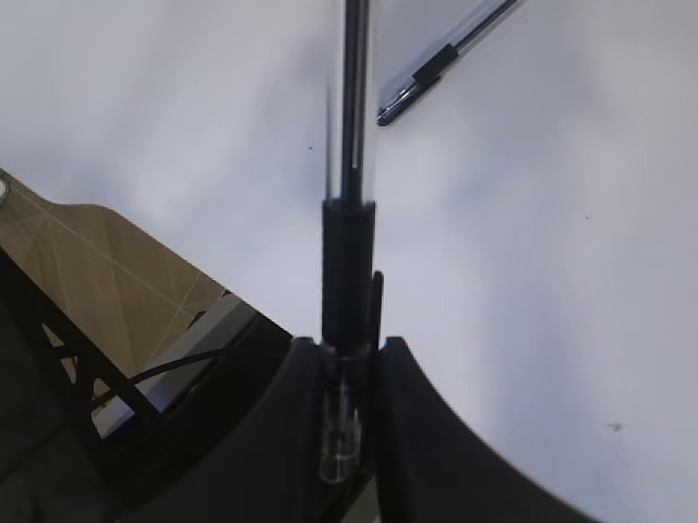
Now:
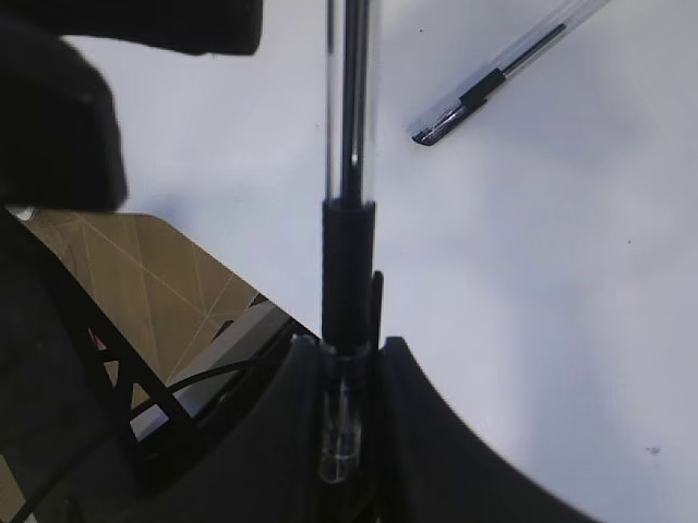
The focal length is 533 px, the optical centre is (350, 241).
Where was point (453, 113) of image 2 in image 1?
[406, 92]
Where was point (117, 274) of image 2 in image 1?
[85, 268]
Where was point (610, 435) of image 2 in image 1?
[570, 411]
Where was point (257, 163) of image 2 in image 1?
[209, 148]
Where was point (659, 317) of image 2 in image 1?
[615, 292]
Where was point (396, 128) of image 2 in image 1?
hidden
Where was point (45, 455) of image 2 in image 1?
[4, 456]
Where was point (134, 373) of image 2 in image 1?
[95, 368]
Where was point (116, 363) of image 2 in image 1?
[74, 359]
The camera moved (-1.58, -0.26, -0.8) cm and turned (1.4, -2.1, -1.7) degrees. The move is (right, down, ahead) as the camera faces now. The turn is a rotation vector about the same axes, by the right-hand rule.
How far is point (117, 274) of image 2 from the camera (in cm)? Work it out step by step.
Match in image 1: (85, 268)
Lens distortion: small
With the camera's turn undone = (85, 268) rotated by (-1.4, 2.1, 1.7) degrees = (108, 273)
Shift in x = 108 − 117 = -9 px, too small to triangulate
Estimated depth ≈ 129.2 cm
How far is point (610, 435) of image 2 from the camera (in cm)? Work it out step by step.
Match in image 1: (570, 411)
Lens distortion: small
With the camera's turn undone = (570, 411) rotated by (-1.4, 2.1, 1.7) degrees = (590, 435)
Shift in x = 590 − 610 = -20 px
Pixels from centre = 590 − 350 = 240 px
Depth = (focal length × move right − pixels from centre × move ahead) / shift = (533 × (-1.58) − 240 × (-0.8)) / (-20) = (-842.14 − (-192)) / (-20) = -650.14 / (-20) = 32.5 cm
